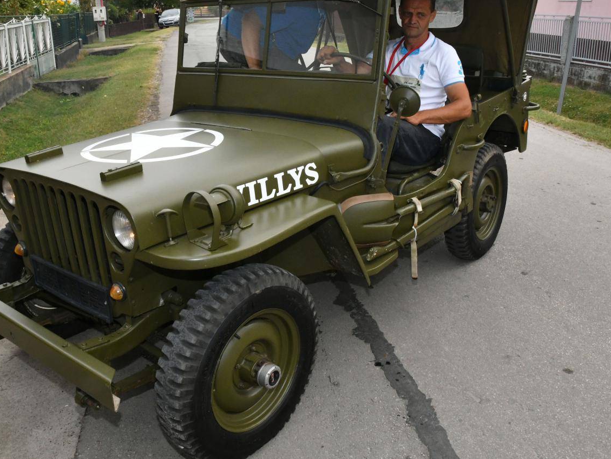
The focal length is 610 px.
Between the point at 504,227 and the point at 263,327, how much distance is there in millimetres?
3223

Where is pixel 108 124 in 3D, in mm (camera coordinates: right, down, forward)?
(-2911, -1545, 8915)

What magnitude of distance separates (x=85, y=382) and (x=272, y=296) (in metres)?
0.79

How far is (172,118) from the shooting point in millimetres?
3749

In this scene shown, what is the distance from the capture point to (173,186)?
252 cm

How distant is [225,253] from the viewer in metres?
2.31

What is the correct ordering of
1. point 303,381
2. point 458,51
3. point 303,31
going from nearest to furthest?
point 303,381 < point 303,31 < point 458,51

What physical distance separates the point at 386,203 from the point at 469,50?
1942 mm

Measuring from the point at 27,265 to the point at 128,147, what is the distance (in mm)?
765

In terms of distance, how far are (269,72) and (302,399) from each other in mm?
1810

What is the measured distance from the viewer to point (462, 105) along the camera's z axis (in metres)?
3.67

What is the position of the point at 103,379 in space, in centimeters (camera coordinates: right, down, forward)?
(-73, 54, 220)

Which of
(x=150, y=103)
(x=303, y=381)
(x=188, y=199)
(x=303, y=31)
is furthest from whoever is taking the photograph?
(x=150, y=103)

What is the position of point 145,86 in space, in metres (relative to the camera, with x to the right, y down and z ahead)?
(-3.25, -2.91, 12.27)

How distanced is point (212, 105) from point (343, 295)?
151 centimetres

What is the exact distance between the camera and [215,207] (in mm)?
2278

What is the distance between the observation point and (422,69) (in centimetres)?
377

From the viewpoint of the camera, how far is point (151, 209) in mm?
2351

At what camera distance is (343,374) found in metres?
3.24

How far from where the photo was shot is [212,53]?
3.68m

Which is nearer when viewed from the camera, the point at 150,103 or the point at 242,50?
the point at 242,50

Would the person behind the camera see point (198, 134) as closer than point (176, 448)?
No

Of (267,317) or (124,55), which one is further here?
(124,55)
